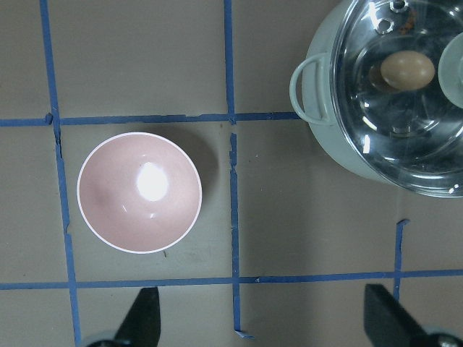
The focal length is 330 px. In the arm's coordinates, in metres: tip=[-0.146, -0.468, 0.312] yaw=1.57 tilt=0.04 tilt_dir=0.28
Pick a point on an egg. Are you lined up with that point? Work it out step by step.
Egg: at (407, 70)
Where the gripper would land: (239, 183)
Error right in the image ≈ 0.143 m
Error up in the image ≈ 0.126 m
Image right, in the arm's axes = (cos(yaw), sin(yaw)) = (cos(1.57), sin(1.57)) = (0.001, 1.000)
Image up, in the arm's axes = (-sin(yaw), cos(yaw)) = (-1.000, 0.001)
Move = error right × image right + error up × image up = 0.143 × (0.001, 1.000) + 0.126 × (-1.000, 0.001) = (-0.126, 0.143) m
New position = tip + move = (-0.146, -0.468) + (-0.126, 0.143) = (-0.272, -0.325) m
Distance to move = √((-0.126)² + 0.143²) = 0.191 m
Lined up (within 0.02 m)? 0.191 ≥ 0.02, so no
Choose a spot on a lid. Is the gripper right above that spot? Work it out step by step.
Lid: at (396, 79)
Where the gripper would land: (239, 183)
Error right in the image ≈ 0.137 m
Error up in the image ≈ 0.120 m
Image right, in the arm's axes = (cos(yaw), sin(yaw)) = (cos(1.57), sin(1.57)) = (0.001, 1.000)
Image up, in the arm's axes = (-sin(yaw), cos(yaw)) = (-1.000, 0.001)
Move = error right × image right + error up × image up = 0.137 × (0.001, 1.000) + 0.120 × (-1.000, 0.001) = (-0.120, 0.137) m
New position = tip + move = (-0.146, -0.468) + (-0.120, 0.137) = (-0.266, -0.331) m
Distance to move = √((-0.120)² + 0.137²) = 0.182 m
Lined up (within 0.02 m)? 0.182 ≥ 0.02, so no
